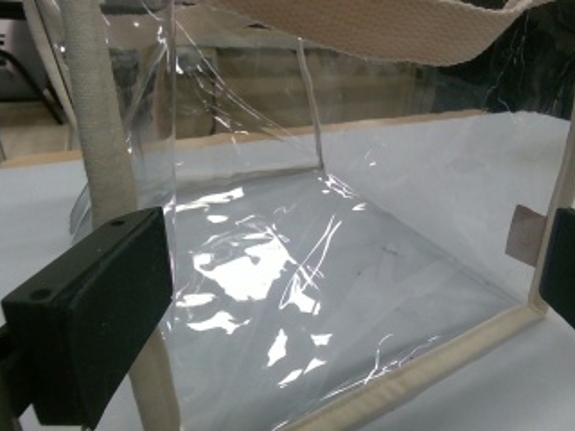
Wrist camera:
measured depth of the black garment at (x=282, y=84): No black garment in view
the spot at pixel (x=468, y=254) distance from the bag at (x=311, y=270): 11.3 centimeters
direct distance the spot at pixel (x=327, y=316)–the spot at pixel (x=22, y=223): 23.9 centimeters
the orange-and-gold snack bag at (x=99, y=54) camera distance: Not in the image
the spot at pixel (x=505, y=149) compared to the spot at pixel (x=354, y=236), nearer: The spot at pixel (x=505, y=149)
